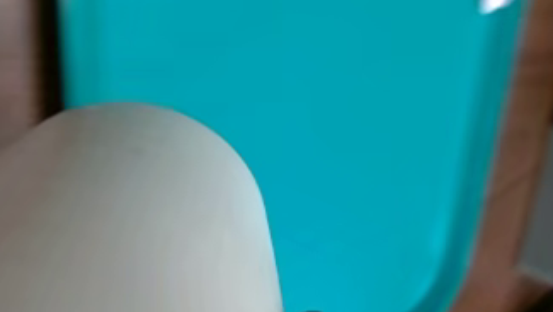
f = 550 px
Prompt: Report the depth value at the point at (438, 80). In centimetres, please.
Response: 33.9 centimeters, roughly.

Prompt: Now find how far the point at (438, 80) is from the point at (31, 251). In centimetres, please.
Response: The distance is about 30.2 centimeters.

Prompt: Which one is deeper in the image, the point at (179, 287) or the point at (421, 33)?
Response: The point at (421, 33) is further.

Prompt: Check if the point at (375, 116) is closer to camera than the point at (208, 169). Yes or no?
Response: No.

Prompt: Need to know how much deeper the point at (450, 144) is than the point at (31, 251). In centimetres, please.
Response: The gap is 30.2 centimeters.

